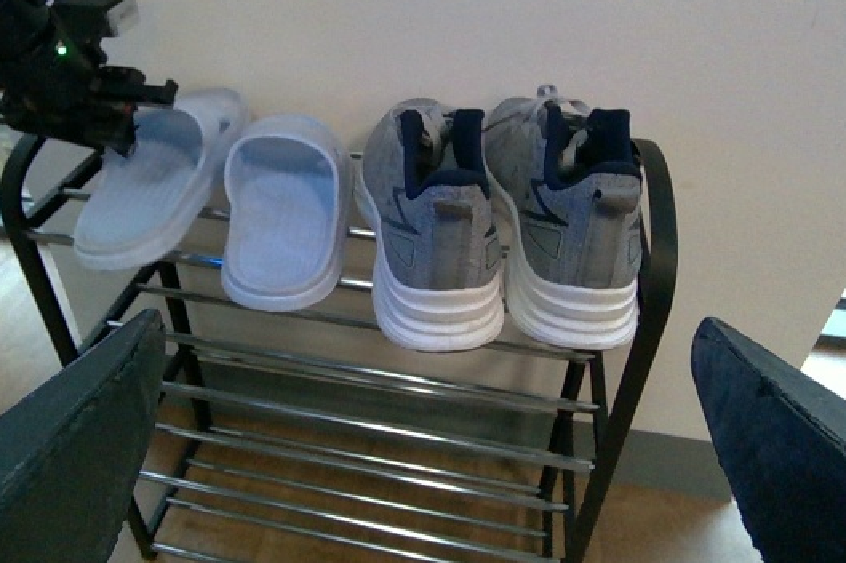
Input: Is the shoe at (563, 167) rightward of where the gripper currently is?
Output: Yes.
Input: Approach-axis distance from fingertips to the shoe at (563, 167), please.
Output: Roughly 10.5 inches.
